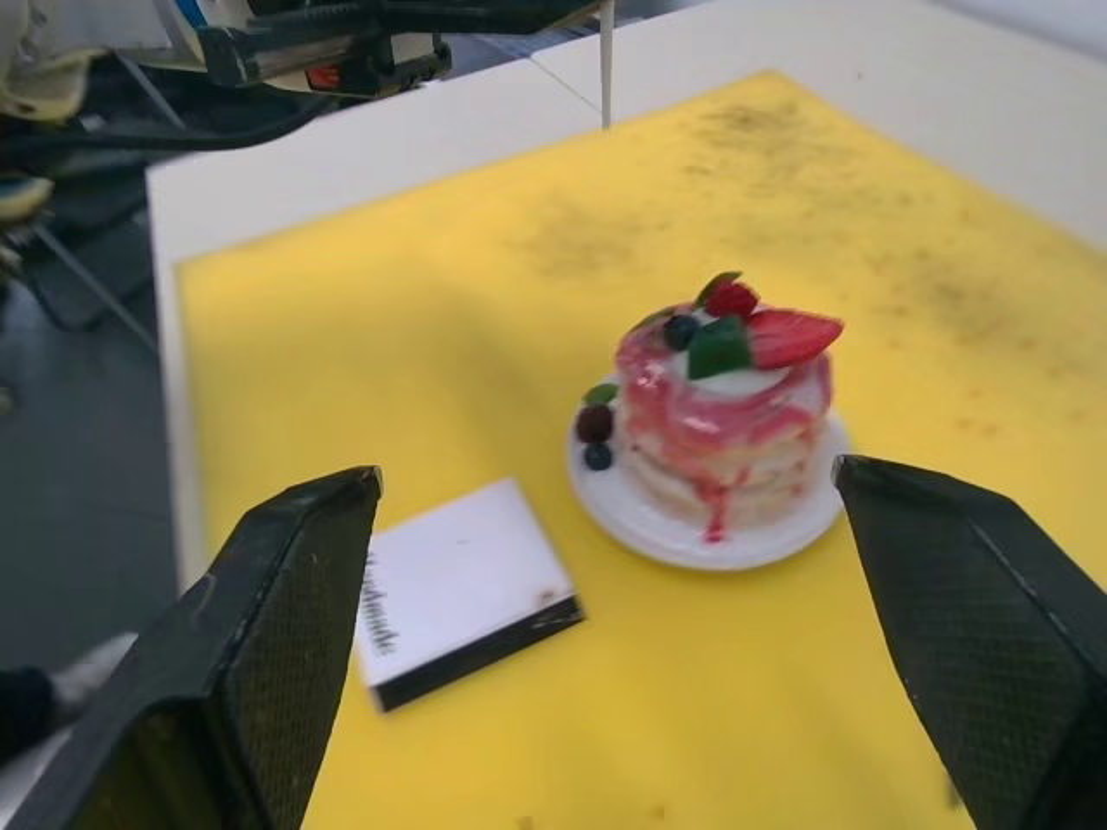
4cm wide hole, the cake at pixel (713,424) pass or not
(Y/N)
N

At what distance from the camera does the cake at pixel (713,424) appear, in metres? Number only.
0.232

